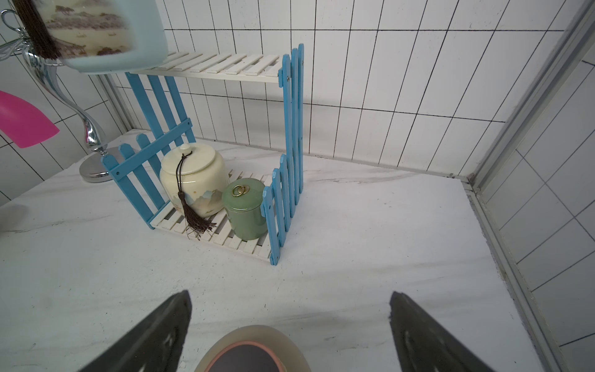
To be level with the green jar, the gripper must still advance 0.25m.
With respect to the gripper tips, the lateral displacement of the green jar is 0.08m to the left.
